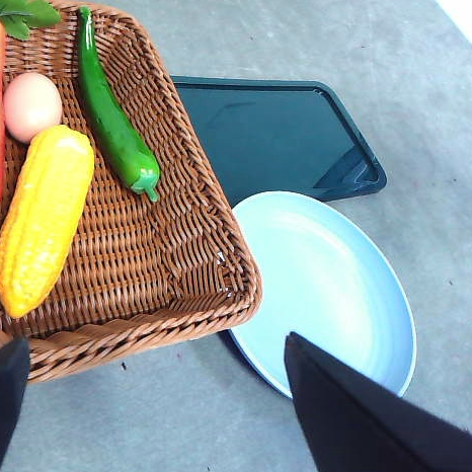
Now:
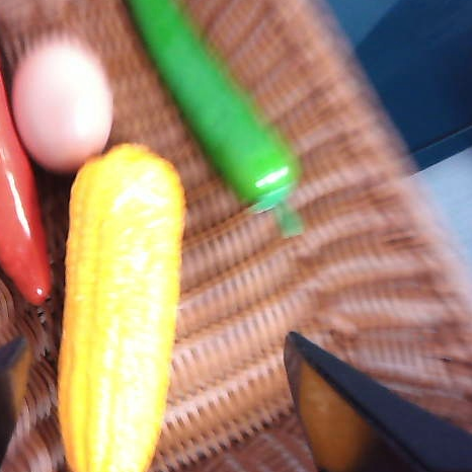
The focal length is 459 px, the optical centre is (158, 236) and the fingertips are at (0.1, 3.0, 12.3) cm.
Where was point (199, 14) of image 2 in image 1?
[119, 96]
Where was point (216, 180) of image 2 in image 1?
[115, 180]
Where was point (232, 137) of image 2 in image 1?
[127, 148]
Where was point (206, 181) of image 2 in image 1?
[110, 179]
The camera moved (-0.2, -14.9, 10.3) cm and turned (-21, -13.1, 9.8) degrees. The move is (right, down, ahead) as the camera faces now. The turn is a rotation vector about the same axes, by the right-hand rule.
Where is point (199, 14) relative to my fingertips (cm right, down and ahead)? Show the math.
Match in image 1: (119, 96)
Lens distortion: small
Corrected for the turn = (119, 96) rotated by (21, 13.1, -9.8) degrees = (183, -120)
Shift in y = -120 − 14 = -134 px
Pixels from centre = -120 − 236 = -356 px
Depth = (focal length × move down − pixels from centre × move ahead) ÷ shift = (459 × (-14.9) − (-356) × 10.3) ÷ (-134) = (-6839.1 − (-3666.8)) ÷ (-134) = -3172.3 ÷ (-134) = 23.7 cm
Right of the camera = (x − centre x) × depth ÷ focal length = (199 − 158) × 23.7 ÷ 459 = 2.1 cm
Down from the camera = (y − centre y) × depth ÷ focal length = (14 − 236) × 23.7 ÷ 459 = -11.5 cm
From the fingertips = (right, down, depth) − fingertips = (2.1, -11.5, 23.7) − (0.1, 3.0, 12.3) = (2.0, -14.5, 11.4) cm
Between the fingers? no
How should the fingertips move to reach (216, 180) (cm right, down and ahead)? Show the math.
Match in image 1: (115, 180)
Lens distortion: small
Corrected for the turn = (115, 180) rotated by (21, 13.1, -9.8) degrees = (196, -8)
Shift in y = -8 − 180 = -188 px
Pixels from centre = -8 − 236 = -244 px
Depth = (focal length × move down − pixels from centre × move ahead) ÷ shift = (459 × (-14.9) − (-244) × 10.3) ÷ (-188) = (-6839.1 − (-2513.2)) ÷ (-188) = -4325.9 ÷ (-188) = 23.0 cm
Right of the camera = (x − centre x) × depth ÷ focal length = (216 − 158) × 23.0 ÷ 459 = 2.9 cm
Down from the camera = (y − centre y) × depth ÷ focal length = (180 − 236) × 23.0 ÷ 459 = -2.8 cm
From the fingertips = (right, down, depth) − fingertips = (2.9, -2.8, 23.0) − (0.1, 3.0, 12.3) = (2.8, -5.8, 10.7) cm
Between the fingers? no
